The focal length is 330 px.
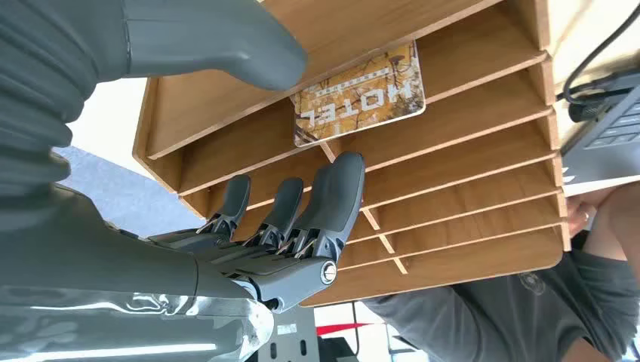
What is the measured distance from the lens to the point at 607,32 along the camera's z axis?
227 millimetres

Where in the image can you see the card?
[358, 92]
